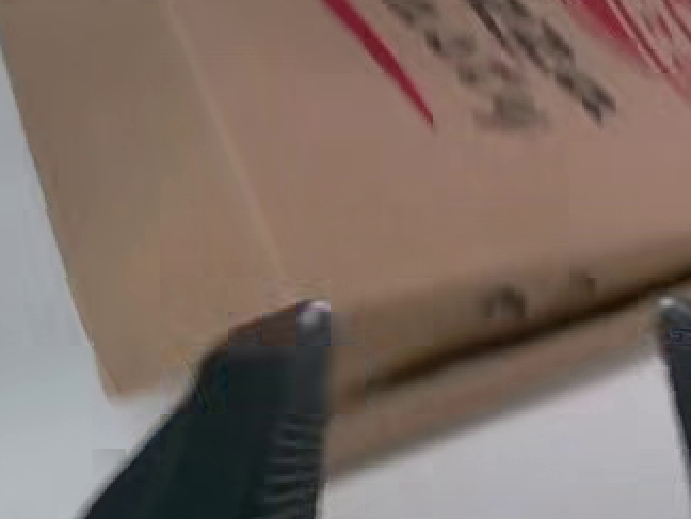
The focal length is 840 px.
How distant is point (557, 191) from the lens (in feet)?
0.517

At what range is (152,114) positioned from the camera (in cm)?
16.0

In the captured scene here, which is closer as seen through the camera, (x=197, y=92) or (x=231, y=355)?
(x=231, y=355)

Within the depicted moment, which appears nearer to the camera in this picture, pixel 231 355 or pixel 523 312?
pixel 231 355

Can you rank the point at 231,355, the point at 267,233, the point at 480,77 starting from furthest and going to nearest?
the point at 480,77 > the point at 267,233 > the point at 231,355

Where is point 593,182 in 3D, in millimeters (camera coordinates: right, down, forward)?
(49, -15, 162)

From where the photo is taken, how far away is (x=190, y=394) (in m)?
0.079

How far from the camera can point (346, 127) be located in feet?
0.502

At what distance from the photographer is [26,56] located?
197 millimetres

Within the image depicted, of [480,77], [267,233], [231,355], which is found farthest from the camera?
[480,77]

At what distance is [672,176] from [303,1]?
84 mm

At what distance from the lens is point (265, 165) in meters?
0.144

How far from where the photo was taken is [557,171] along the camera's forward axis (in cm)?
16.1

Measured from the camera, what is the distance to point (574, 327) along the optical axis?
17.7 centimetres

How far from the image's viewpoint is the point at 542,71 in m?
0.177

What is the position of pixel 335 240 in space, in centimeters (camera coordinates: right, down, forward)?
(-0.1, -0.3, 13.9)

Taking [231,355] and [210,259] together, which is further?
[210,259]

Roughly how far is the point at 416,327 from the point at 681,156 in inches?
2.89

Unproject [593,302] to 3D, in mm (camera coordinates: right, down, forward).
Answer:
(52, 9, 171)

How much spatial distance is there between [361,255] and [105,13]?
0.078m

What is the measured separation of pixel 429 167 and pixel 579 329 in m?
0.054

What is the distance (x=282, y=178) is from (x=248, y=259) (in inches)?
0.61

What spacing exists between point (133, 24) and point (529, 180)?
8.2 cm
